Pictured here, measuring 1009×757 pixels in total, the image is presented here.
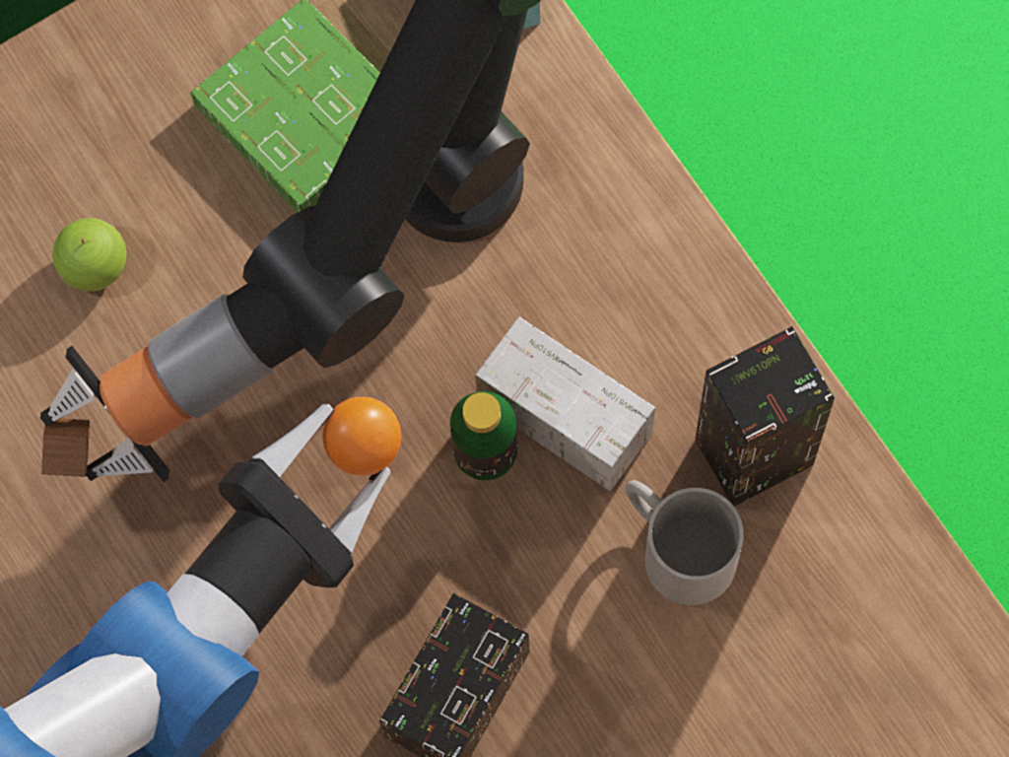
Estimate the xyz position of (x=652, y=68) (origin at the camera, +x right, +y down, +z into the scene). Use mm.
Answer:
(179, -373, 3300)

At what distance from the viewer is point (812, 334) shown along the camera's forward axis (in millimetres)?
3194

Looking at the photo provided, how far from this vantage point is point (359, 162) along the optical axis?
2.091 m

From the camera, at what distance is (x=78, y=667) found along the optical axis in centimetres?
205.0

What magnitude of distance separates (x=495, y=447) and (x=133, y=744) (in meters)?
0.392

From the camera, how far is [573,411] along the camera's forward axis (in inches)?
88.23

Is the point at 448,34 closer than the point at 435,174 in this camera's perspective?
Yes

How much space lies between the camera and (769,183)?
3.252 m

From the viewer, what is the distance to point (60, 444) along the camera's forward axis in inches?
86.56

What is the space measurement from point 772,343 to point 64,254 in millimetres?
614

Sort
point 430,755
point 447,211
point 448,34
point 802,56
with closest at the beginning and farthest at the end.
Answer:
point 448,34
point 430,755
point 447,211
point 802,56

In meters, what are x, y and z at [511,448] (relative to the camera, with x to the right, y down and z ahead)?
(0.006, 0.058, 2.259)

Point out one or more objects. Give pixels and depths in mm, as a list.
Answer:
- mug (689, 542): 2279 mm
- bottle (484, 435): 2214 mm

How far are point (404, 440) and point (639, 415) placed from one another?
0.689ft

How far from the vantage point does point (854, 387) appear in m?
3.173

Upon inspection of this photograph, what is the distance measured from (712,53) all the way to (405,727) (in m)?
1.359

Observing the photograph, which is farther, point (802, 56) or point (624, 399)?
point (802, 56)

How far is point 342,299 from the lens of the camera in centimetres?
212.9
